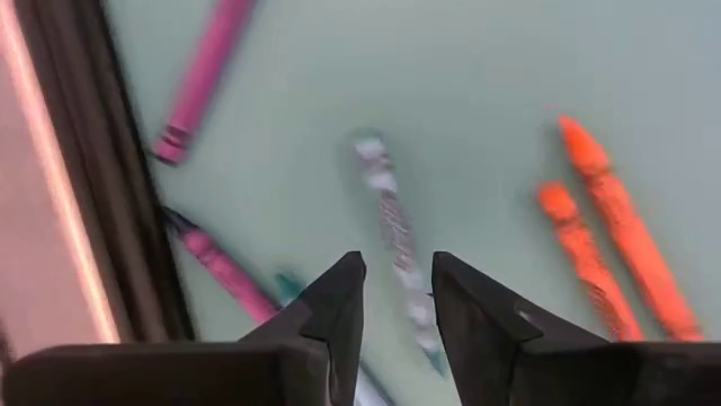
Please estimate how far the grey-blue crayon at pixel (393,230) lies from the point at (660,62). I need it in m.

roughly 0.091 meters

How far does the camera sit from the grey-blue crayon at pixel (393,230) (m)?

That's 0.120 meters.

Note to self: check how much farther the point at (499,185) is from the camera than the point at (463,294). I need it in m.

0.035 meters, approximately.

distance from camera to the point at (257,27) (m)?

Somewhere near 0.112 meters.

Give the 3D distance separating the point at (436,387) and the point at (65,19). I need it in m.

Close to 0.170 meters.

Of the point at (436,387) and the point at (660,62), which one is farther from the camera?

I'd go with the point at (436,387).

